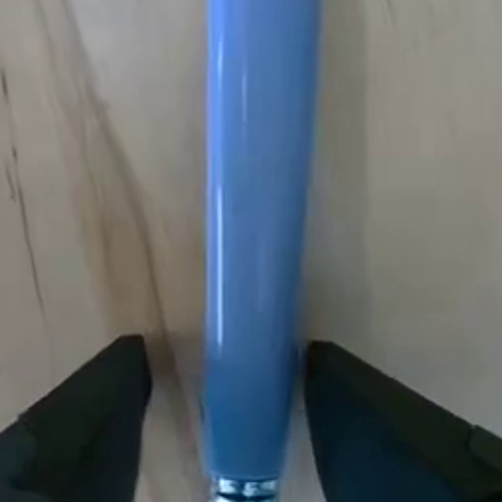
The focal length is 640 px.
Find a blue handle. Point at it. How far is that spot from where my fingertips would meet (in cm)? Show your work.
Where the fingertips would meet: pixel (236, 376), depth: about 11.0 cm
Blue handle: pixel (253, 200), depth: about 10.0 cm
Ahead = object depth - fingertip depth = 10.0 - 11.0 = -1.0 cm
Right of the fingertips: about 0.2 cm
Down from the fingertips: about -2.9 cm
Straight-line distance = sqrt(ahead^2 + right^2 + down^2) = sqrt((-1.0)^2 + 0.2^2 + (-2.9)^2) = 3.1 cm
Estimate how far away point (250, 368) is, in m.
0.103
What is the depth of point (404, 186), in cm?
12.2
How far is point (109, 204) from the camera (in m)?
0.118
